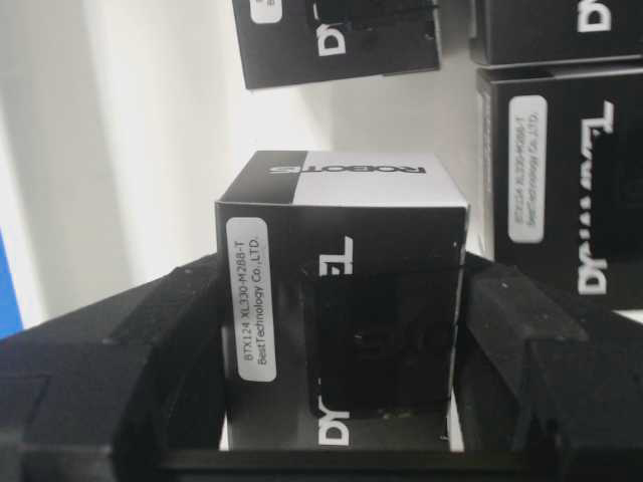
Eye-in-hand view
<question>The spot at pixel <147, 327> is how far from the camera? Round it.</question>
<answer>0.10 meters.</answer>
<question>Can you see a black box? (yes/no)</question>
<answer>Yes.</answer>
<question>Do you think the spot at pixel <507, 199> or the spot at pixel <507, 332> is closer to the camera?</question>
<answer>The spot at pixel <507, 332>.</answer>
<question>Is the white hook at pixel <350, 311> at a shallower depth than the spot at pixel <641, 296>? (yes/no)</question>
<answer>Can't see any white hook.</answer>
